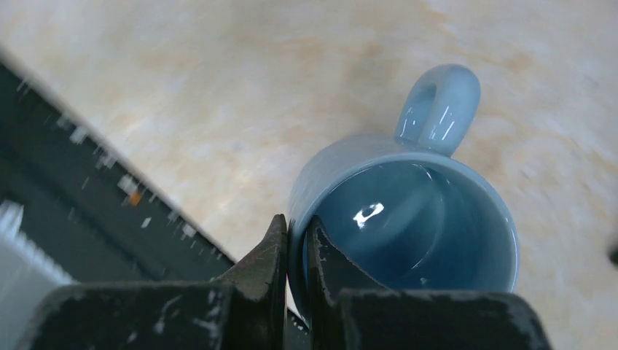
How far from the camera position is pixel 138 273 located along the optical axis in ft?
0.940

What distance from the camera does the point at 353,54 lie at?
0.249 metres

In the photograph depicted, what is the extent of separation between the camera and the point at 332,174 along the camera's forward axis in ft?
0.400

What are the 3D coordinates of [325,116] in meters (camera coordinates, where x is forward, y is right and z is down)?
(0.258, 0.013, -0.050)

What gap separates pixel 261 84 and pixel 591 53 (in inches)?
10.08

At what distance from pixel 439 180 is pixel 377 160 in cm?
5.9

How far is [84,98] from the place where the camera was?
0.878 ft

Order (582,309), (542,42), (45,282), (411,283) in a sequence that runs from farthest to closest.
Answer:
(45,282), (582,309), (542,42), (411,283)

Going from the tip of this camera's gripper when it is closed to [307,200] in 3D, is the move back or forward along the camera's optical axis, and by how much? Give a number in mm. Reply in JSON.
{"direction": "back", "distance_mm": 26}

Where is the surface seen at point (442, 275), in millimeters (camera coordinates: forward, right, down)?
(156, 67, 49)

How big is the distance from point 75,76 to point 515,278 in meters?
0.339

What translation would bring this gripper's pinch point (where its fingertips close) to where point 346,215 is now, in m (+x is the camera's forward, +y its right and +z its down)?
(0.023, 0.024, 0.000)

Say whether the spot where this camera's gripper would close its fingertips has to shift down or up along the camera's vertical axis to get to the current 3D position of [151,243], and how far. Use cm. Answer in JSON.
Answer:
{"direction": "down", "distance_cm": 3.9}

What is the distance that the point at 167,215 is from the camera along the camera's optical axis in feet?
0.913

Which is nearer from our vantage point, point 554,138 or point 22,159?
point 554,138

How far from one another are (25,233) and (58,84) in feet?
0.456

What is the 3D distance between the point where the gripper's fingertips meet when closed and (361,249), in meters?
0.045

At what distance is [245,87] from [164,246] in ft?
0.520

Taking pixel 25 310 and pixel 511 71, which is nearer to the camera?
pixel 511 71

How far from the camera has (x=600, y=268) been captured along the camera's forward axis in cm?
26.4

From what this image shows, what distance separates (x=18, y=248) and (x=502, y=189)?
1.417 ft

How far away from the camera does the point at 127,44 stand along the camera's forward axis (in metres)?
0.258

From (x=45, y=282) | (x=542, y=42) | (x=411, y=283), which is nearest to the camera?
(x=411, y=283)

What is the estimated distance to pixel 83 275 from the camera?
11.34 inches

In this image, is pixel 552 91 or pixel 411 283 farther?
pixel 552 91

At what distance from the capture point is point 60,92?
0.879 feet

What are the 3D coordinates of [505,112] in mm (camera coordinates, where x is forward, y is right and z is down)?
(249, 156, -51)
